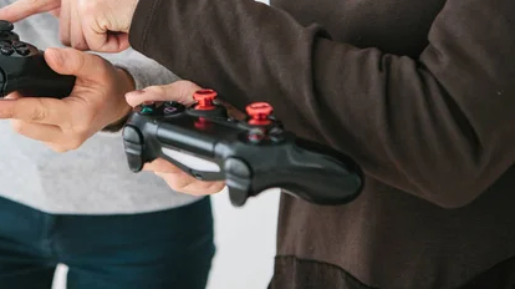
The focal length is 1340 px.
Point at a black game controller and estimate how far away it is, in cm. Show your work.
Pixel: (238, 150)
Opposite edges: (128, 122), (362, 182)
Apparent size = √((362 − 128)² + (182 − 122)²) = 242 px
Real size ≈ 15.5 cm
Depth = focal length × real size / apparent size = 1340 × 15.5 / 242 = 85.8 cm
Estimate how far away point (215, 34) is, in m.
0.939
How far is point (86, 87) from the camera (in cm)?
104.5
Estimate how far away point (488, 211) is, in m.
0.947
